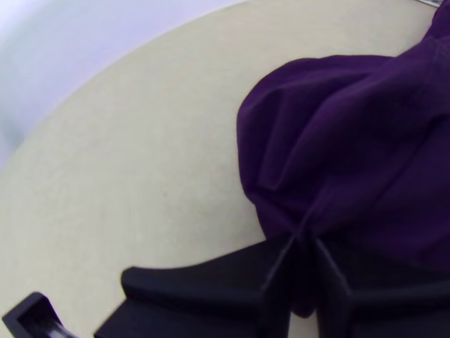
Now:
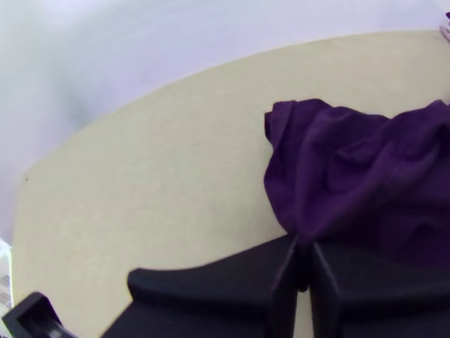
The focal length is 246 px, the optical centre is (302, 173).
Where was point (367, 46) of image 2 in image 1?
[287, 1]
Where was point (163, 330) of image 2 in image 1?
on the gripper
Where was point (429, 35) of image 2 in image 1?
out of view
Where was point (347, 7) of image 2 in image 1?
out of view
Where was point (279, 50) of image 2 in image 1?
[187, 24]
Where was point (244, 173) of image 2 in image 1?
[131, 168]
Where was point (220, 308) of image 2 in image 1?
on the gripper
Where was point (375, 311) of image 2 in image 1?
on the gripper
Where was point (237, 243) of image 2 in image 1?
[125, 251]
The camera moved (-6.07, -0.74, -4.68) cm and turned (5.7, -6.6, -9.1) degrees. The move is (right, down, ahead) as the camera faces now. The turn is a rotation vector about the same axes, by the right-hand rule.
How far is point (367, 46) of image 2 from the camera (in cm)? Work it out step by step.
Match in image 1: (287, 1)
Lens distortion: too large to triangulate
Depth ≈ 38.3 cm
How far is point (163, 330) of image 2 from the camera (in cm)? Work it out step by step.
Match in image 1: it moves with the camera, so can't triangulate
Depth ≈ 3.4 cm
